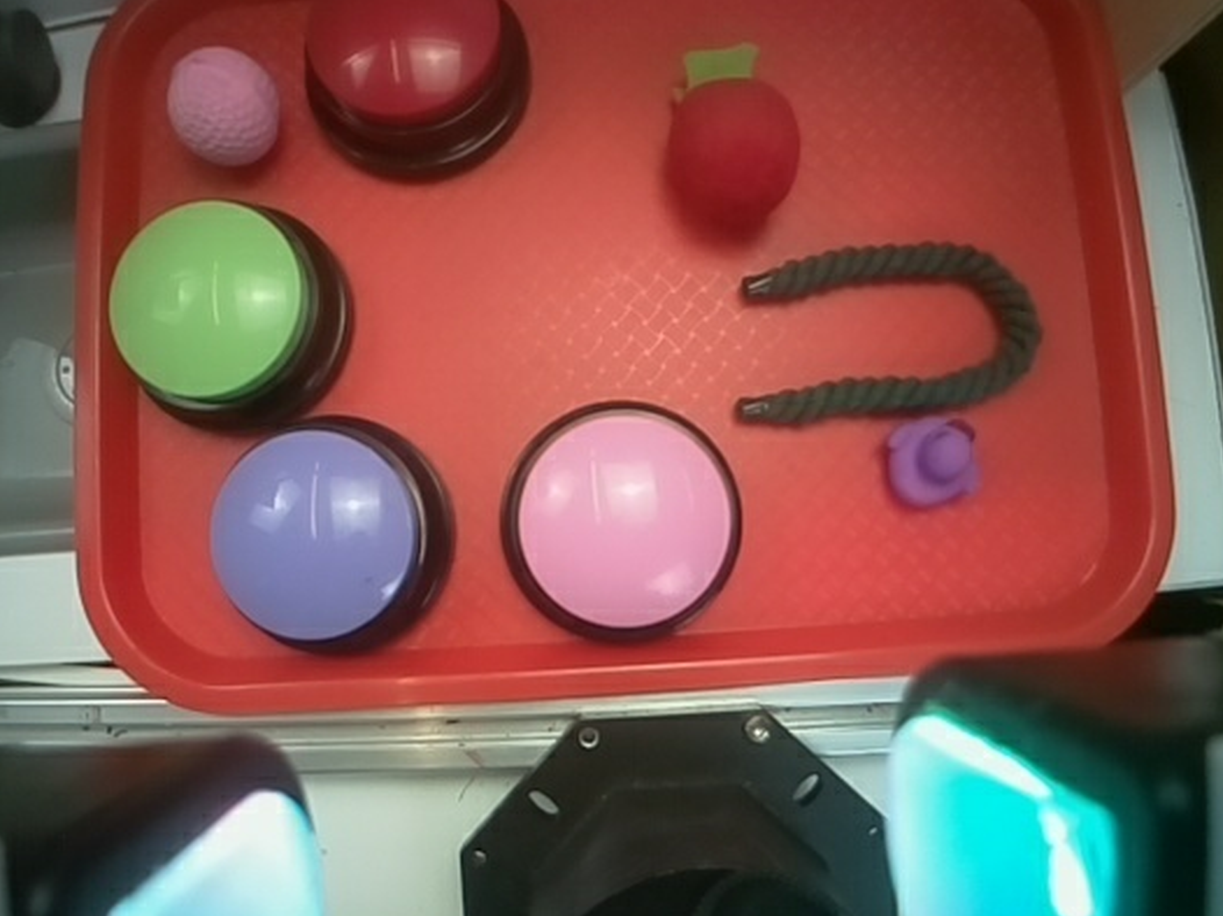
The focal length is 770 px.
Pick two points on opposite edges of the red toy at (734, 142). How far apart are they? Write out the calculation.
True span ≈ 7.4 cm
Opposite edges: (717, 239), (751, 46)
Span in the image = √((751 − 717)² + (239 − 46)²) = 196 px
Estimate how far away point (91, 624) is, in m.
0.272
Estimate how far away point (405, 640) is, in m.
0.286
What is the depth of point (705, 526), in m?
0.254
